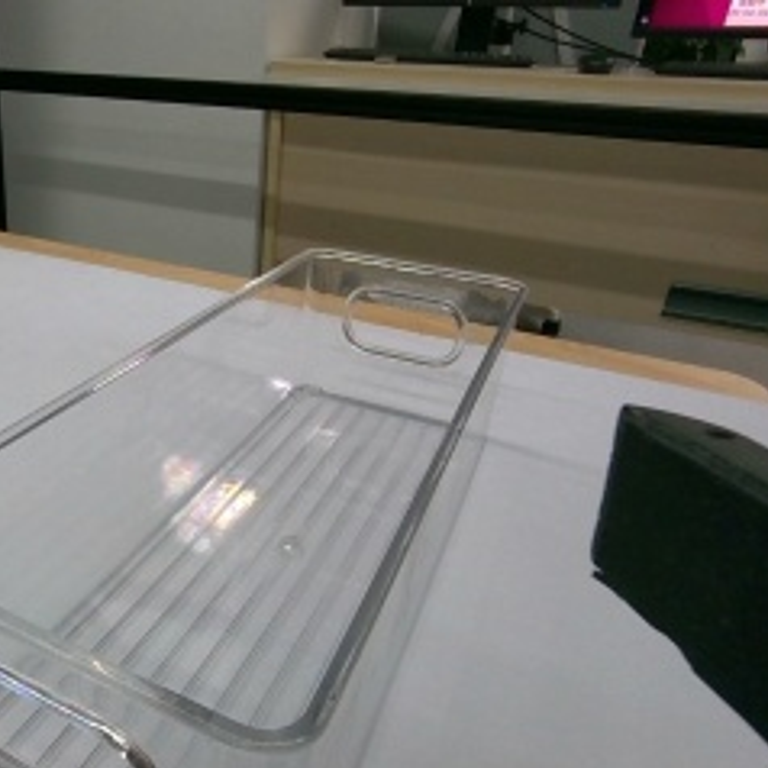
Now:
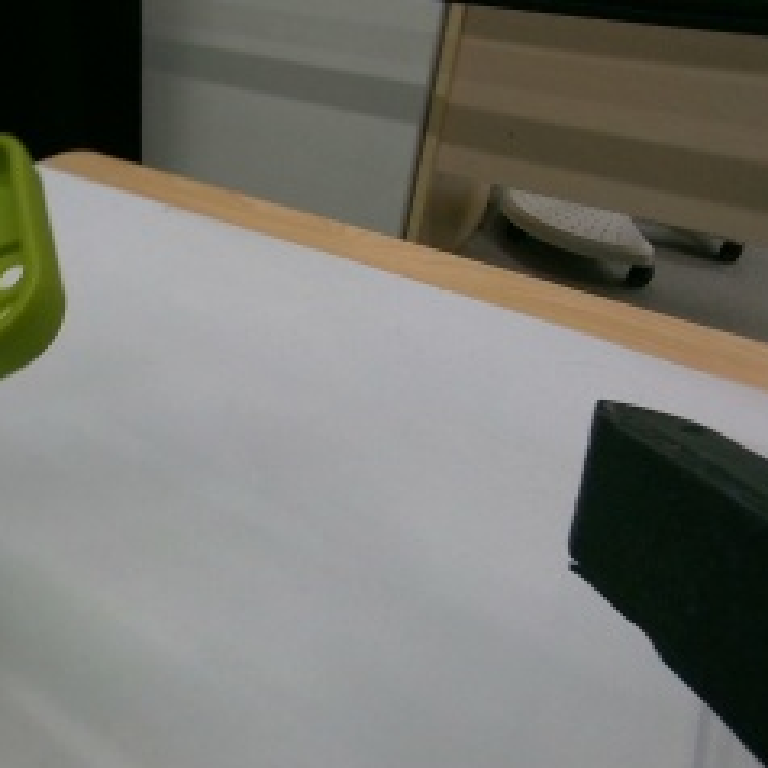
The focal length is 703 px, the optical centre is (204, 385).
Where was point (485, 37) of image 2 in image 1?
[304, 145]
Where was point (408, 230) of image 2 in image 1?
hidden
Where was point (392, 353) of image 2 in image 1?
[86, 312]
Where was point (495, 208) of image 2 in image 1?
hidden
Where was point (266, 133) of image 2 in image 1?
[127, 235]
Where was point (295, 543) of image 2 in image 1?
out of view
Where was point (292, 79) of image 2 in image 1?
[144, 185]
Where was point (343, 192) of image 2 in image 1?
hidden
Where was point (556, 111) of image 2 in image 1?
[365, 203]
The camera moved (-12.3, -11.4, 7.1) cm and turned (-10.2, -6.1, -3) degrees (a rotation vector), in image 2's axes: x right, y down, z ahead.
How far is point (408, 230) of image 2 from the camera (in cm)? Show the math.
Same point in image 1: hidden, so can't triangulate
Estimated depth: about 152.8 cm
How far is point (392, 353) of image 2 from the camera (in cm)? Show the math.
Same point in image 1: (86, 312)
Lens distortion: small
Without the rotation = (86, 312) rotated by (10.2, 6.1, 3) degrees = (167, 179)
Parallax in x = 167 - 392 = -225 px
Pixels from centre = 167 - 204 = -37 px
Depth = (focal length * move right - pixels from centre * move ahead) / parallax = (703 * (-12.3) - (-37) * 7.1) / (-225) = (-8646.9 - (-262.7)) / (-225) = -8384.2 / (-225) = 37.3 cm
